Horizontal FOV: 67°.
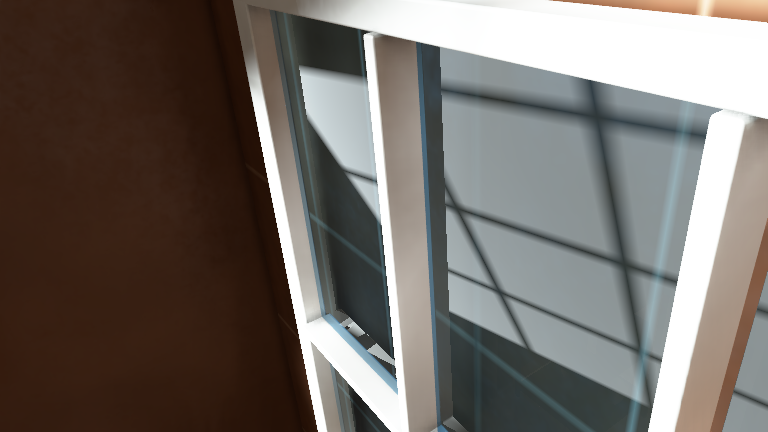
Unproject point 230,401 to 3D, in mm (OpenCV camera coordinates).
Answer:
(-572, 691, 2145)

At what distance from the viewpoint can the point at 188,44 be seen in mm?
1606

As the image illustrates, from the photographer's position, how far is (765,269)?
539 millimetres

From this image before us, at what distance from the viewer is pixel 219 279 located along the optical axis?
1.932 metres

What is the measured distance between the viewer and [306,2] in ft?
2.850

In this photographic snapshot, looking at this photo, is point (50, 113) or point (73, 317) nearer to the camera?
point (50, 113)

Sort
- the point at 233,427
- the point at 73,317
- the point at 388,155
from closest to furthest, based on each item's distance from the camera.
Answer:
the point at 388,155
the point at 73,317
the point at 233,427

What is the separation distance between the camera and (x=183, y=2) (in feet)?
5.119

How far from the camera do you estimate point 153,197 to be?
1.707 meters

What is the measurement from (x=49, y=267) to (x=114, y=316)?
253 millimetres

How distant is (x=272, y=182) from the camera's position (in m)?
1.287

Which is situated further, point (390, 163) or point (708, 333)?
point (390, 163)

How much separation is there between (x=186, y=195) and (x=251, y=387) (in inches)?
32.69

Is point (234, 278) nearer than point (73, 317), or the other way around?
point (73, 317)

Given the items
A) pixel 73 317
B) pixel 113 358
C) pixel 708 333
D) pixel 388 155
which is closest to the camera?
pixel 708 333

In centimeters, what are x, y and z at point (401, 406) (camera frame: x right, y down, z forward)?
(3.2, 35.1, 106.1)

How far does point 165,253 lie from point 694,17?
1.652 meters

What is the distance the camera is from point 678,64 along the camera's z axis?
41.9 cm

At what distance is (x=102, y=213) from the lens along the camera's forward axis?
5.385ft

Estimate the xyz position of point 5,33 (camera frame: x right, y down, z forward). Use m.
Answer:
(-0.898, -0.433, 1.367)

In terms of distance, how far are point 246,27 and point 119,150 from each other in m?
0.710

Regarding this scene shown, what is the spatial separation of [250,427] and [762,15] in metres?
2.196

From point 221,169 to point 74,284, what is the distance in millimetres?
535
